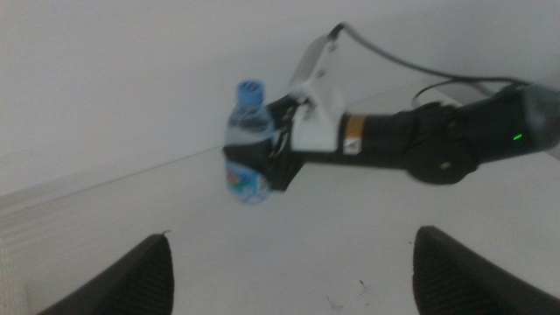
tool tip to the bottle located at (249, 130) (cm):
32.3
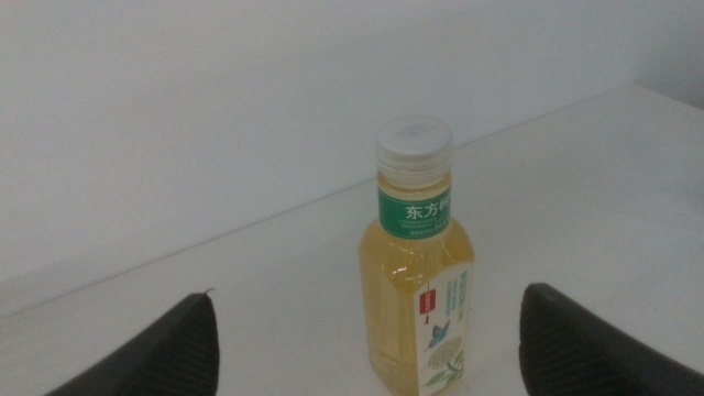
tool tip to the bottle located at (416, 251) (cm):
16.2
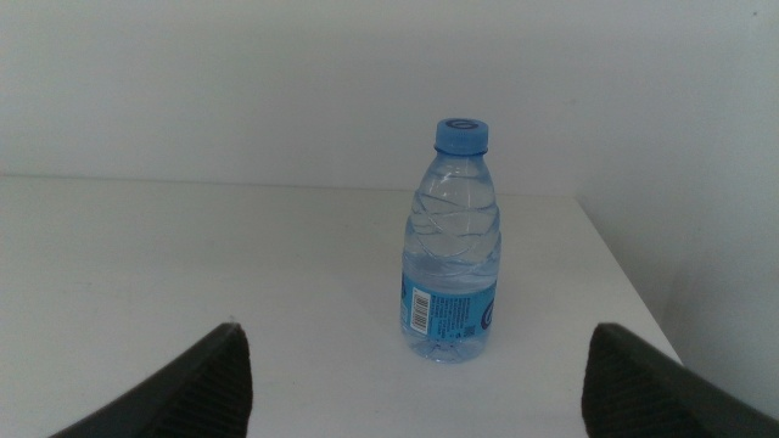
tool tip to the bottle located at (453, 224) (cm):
23.0
